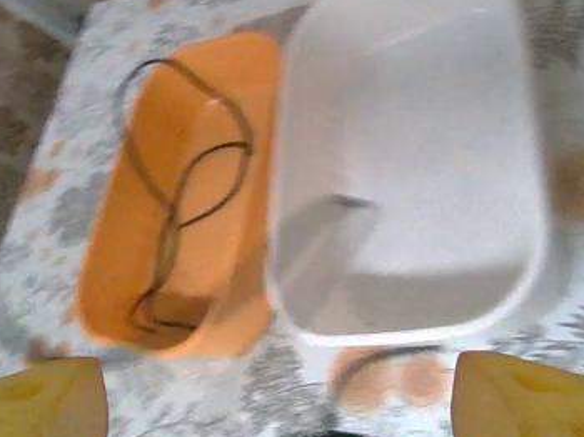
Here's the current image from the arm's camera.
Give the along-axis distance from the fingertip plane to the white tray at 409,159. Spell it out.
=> Thirty-two centimetres
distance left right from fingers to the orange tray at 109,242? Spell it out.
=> Left by thirteen centimetres
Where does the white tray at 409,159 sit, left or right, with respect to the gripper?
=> Right
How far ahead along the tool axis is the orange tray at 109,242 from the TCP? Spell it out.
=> Thirty-seven centimetres
